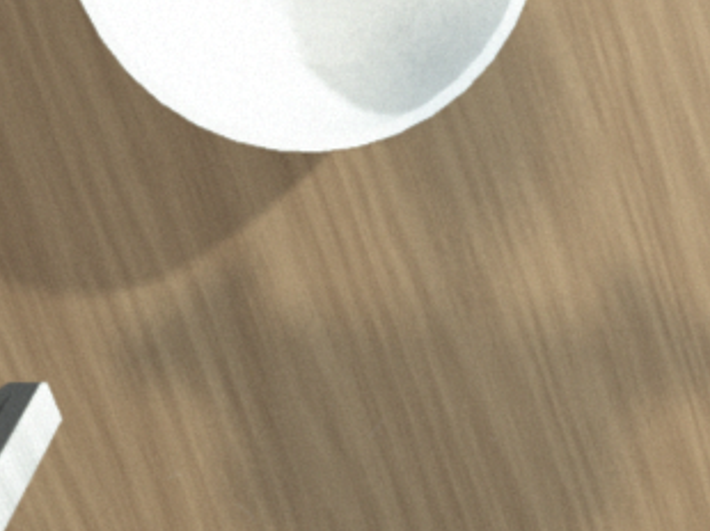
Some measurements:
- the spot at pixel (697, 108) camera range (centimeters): 24.1
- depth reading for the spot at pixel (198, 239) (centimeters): 26.1
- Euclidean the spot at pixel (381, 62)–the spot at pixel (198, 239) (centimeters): 7.6
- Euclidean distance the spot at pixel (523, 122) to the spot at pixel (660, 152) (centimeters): 4.3
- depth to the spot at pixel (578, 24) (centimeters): 24.3
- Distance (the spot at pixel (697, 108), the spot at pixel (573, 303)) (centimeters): 6.9
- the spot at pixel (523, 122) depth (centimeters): 24.7
